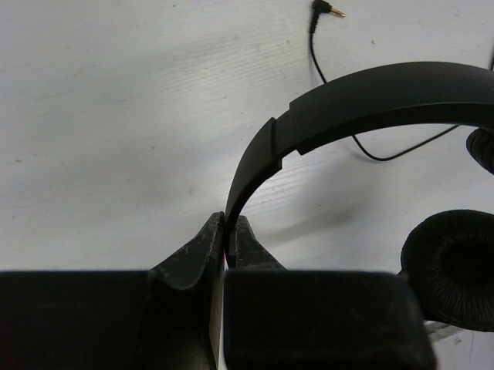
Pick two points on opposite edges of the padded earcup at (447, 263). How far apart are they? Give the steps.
Physical size ≈ 6.4 cm
Edges: (447, 211), (447, 323)
Apparent size = 323 − 211 = 112 px
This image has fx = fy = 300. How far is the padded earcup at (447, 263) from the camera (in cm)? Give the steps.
Distance = focal length × physical size ÷ apparent size = 300 × 6.4 ÷ 112 = 17.1 cm
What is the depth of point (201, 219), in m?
0.25
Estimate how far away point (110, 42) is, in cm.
21.0
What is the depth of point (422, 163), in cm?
27.9
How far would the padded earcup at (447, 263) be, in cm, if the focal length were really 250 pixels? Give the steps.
Distance = focal length × physical size ÷ apparent size = 250 × 6.4 ÷ 112 = 14.3 cm
